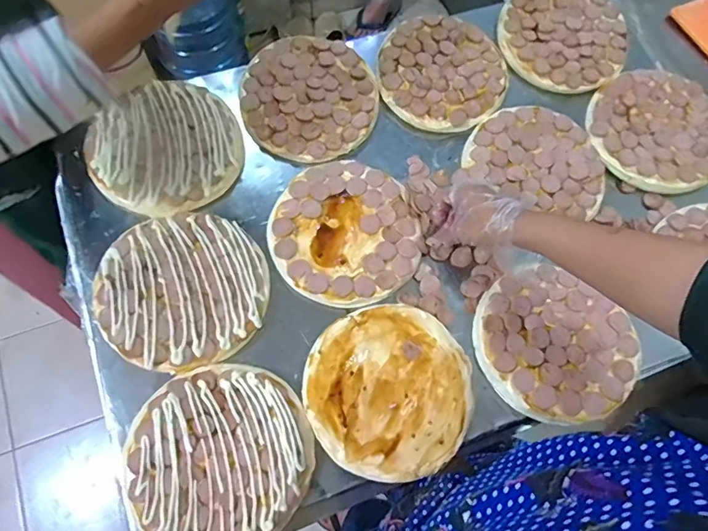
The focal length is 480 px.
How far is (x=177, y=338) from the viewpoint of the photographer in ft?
1.83

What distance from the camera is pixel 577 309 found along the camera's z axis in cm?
60.7

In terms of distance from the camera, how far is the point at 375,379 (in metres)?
0.56

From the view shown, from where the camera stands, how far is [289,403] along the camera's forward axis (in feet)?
1.79

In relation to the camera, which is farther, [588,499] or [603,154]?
[603,154]

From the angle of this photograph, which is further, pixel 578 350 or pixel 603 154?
pixel 603 154

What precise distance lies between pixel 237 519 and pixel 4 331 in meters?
1.29

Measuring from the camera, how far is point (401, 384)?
568mm

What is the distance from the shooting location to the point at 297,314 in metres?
0.61

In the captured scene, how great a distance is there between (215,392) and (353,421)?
161 millimetres

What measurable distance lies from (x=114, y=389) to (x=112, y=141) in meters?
0.33

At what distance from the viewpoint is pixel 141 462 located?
0.51m

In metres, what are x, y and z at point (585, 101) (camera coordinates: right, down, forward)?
(0.363, -0.256, 0.745)

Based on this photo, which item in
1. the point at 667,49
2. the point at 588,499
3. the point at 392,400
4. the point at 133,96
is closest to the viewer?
the point at 588,499

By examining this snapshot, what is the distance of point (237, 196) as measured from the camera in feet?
2.17

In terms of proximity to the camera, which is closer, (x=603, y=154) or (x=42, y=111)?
(x=42, y=111)

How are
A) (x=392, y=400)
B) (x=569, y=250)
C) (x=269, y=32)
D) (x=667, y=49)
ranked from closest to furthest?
(x=569, y=250), (x=392, y=400), (x=667, y=49), (x=269, y=32)

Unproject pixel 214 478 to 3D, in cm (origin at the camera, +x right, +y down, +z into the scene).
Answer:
(-15.0, 22.9, 51.0)

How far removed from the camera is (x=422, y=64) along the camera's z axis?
28.03 inches

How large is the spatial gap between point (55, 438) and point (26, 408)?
0.12m

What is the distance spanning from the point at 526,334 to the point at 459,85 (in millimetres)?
371

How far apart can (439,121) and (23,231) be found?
2.155 ft

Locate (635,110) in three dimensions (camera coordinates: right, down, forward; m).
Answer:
(0.422, -0.233, 0.715)
